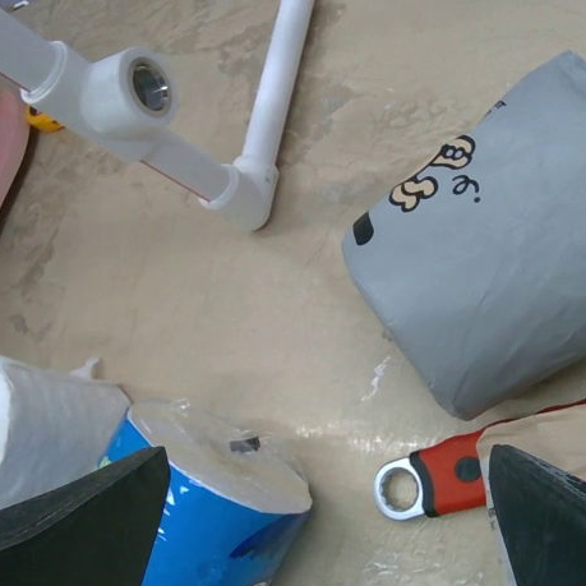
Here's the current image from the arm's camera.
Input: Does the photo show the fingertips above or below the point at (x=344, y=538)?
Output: The fingertips appear above the point at (x=344, y=538) in the photo.
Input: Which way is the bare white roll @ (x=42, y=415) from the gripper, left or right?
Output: I'd say left.
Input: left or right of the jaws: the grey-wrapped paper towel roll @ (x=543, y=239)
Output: I'd say right.
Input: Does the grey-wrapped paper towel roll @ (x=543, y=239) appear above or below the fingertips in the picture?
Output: In the picture, the grey-wrapped paper towel roll @ (x=543, y=239) is above the fingertips.
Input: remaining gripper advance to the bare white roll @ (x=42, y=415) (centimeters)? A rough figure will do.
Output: Around 13 cm to go.
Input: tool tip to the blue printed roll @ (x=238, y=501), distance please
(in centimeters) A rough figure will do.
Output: I'd put it at 12 cm.
